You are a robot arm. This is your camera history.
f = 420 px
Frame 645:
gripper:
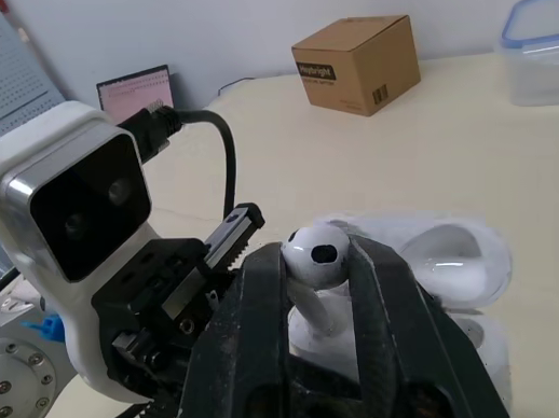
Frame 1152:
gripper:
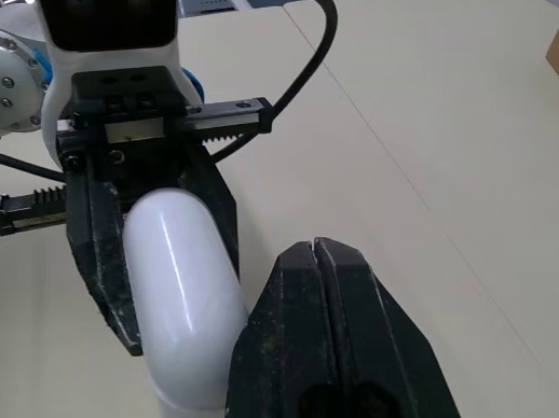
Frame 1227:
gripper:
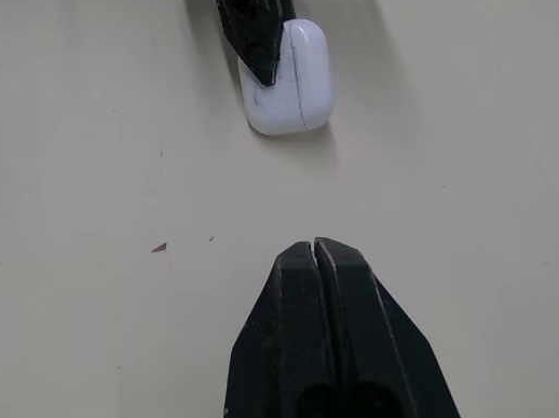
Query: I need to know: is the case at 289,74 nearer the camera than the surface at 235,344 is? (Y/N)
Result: N.
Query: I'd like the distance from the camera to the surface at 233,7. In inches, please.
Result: 7.4
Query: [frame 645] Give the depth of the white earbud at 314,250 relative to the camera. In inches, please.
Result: 3.7
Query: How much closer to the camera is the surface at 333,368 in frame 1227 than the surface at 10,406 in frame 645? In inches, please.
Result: 5.3
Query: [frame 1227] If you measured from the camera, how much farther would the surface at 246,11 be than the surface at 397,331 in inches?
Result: 4.8
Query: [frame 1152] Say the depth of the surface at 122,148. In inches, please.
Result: 5.9
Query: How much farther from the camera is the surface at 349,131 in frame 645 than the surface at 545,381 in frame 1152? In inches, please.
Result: 11.6
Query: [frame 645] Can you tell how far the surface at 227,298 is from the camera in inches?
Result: 2.9
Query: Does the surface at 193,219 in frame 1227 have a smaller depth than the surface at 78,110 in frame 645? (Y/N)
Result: N.
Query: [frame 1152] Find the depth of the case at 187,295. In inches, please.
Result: 3.0
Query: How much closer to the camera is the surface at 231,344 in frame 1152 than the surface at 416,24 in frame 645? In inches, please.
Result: 21.1
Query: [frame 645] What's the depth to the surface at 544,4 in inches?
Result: 18.8
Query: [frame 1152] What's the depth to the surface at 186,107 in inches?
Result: 6.1
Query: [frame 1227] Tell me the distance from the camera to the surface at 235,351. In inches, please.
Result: 2.6
